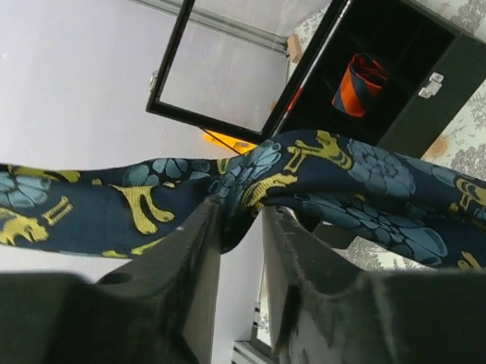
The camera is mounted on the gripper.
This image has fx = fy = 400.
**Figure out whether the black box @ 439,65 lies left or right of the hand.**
Right, no doubt.

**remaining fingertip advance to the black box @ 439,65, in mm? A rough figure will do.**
281 millimetres forward.

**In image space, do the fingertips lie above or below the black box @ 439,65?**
The fingertips appear below the black box @ 439,65 in the picture.

